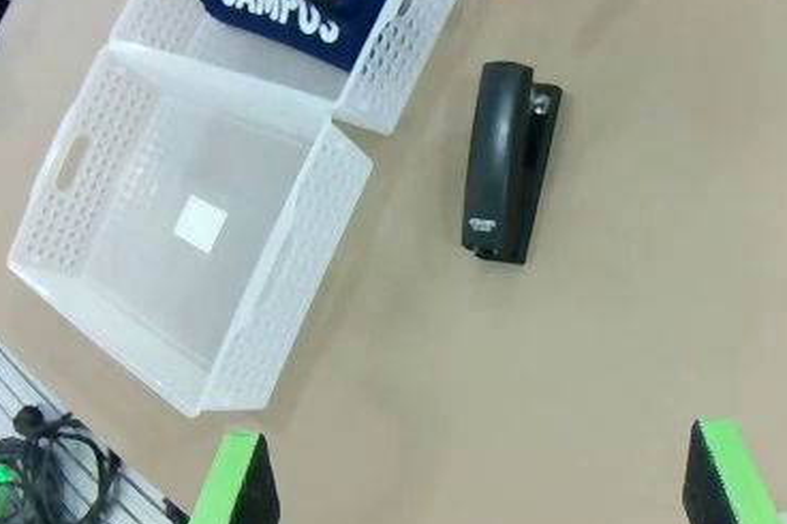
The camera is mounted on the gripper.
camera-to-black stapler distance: 44.8 centimetres
